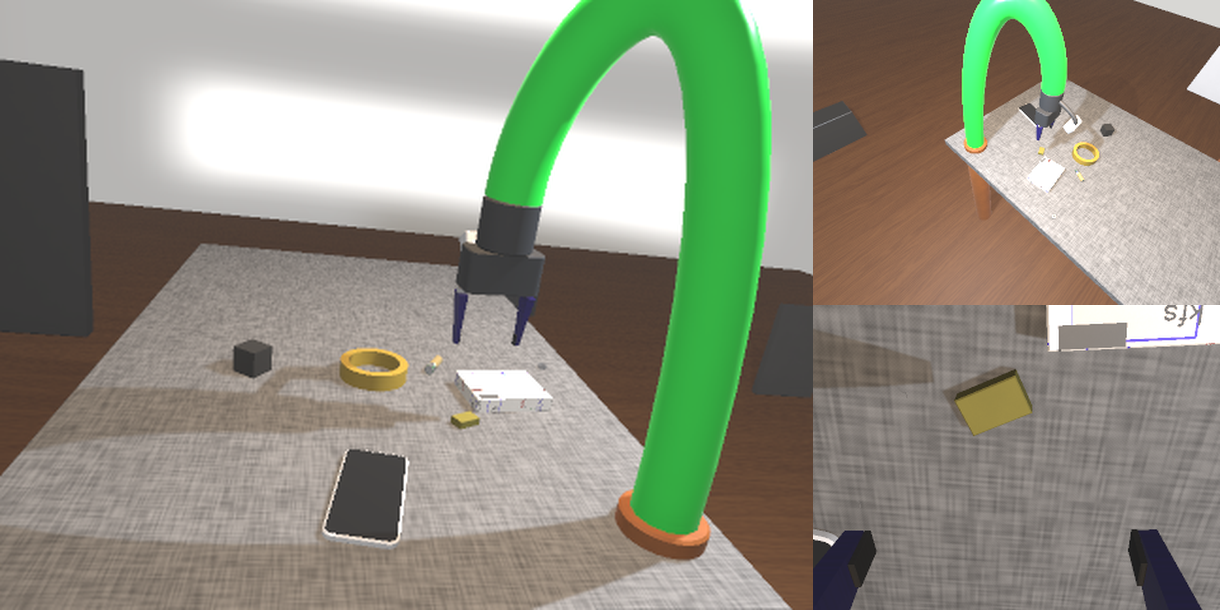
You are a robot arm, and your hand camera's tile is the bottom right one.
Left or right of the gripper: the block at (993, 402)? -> left
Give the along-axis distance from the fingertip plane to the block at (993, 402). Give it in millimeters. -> 102
